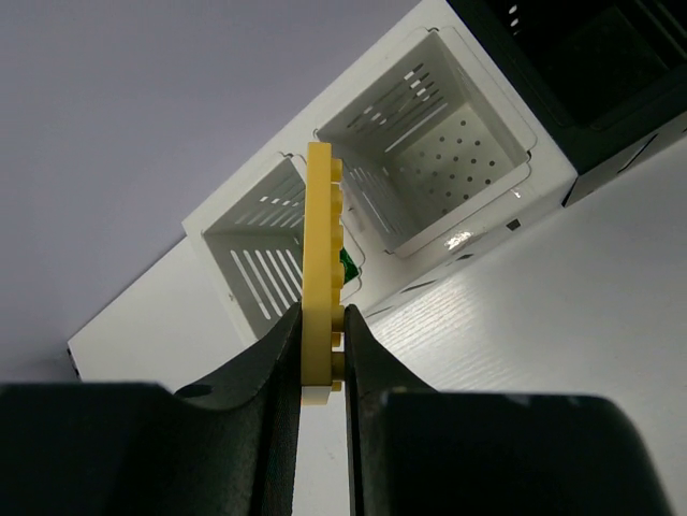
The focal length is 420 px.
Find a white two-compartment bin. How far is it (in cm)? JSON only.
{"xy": [452, 167], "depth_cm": 29.3}
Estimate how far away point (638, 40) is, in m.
0.248
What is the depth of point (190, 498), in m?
0.047
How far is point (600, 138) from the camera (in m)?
0.164
